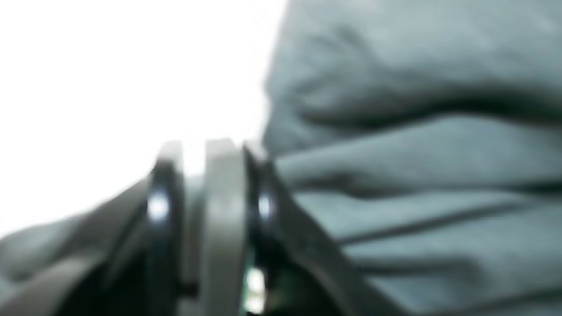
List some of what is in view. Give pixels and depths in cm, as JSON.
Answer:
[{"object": "wrinkled cloth", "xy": [514, 97], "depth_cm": 13.8}]

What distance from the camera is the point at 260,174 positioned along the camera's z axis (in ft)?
0.32

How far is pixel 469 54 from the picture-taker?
0.454ft

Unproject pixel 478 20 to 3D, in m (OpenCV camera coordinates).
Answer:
(0.050, -0.035, 0.139)

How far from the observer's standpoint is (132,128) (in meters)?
0.17

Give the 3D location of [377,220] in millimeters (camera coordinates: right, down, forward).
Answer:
(28, 19, 148)

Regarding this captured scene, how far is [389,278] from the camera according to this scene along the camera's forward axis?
147 millimetres

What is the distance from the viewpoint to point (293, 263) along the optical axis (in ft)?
0.27

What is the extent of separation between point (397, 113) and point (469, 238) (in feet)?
0.13

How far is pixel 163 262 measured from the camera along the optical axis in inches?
3.44

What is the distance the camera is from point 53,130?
17.7 cm

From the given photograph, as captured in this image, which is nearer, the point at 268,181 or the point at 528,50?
the point at 268,181

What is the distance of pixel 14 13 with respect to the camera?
0.18 m

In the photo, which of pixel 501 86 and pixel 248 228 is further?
pixel 501 86

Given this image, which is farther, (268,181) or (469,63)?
(469,63)

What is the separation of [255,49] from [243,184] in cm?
7.2

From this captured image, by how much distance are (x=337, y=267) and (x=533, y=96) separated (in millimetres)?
85

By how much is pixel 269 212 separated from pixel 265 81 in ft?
0.24
